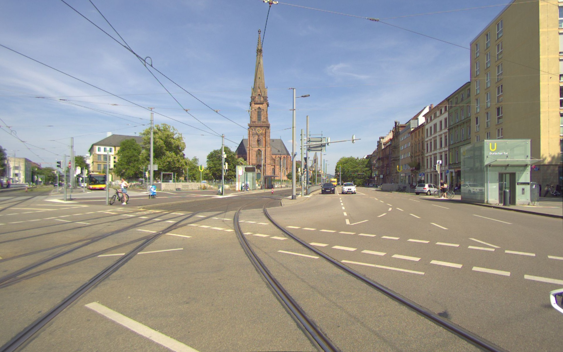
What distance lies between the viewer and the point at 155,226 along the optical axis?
9.53 metres

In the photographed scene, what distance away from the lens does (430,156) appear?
6355cm

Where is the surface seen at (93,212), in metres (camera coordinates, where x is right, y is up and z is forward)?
(-8.82, -1.55, 13.42)

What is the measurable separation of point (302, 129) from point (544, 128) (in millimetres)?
25526

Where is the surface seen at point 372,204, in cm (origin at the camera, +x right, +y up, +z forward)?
(520, -150, 1687)

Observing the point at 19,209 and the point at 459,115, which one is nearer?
the point at 19,209

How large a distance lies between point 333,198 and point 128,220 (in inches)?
619

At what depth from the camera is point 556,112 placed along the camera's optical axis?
99.5 ft

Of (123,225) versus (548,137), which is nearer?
(123,225)

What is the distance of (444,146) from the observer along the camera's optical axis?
5599cm

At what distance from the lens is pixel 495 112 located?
38594mm

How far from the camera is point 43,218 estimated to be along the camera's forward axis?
37.7 feet

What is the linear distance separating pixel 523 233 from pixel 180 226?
33.0 ft

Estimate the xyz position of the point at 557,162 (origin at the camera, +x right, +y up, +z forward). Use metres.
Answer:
(28.80, 1.58, 30.33)

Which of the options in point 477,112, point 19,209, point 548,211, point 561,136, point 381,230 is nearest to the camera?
point 381,230

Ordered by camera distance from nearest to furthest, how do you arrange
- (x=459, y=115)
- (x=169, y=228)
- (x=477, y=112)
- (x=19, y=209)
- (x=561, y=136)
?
(x=169, y=228), (x=19, y=209), (x=561, y=136), (x=477, y=112), (x=459, y=115)

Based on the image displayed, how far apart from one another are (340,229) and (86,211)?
12591 mm

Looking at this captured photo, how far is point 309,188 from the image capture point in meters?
38.2

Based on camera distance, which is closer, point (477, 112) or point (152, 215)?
point (152, 215)

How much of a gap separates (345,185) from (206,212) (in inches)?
992

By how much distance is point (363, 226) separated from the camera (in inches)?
363

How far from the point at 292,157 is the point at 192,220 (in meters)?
14.3

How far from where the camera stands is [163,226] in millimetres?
9594
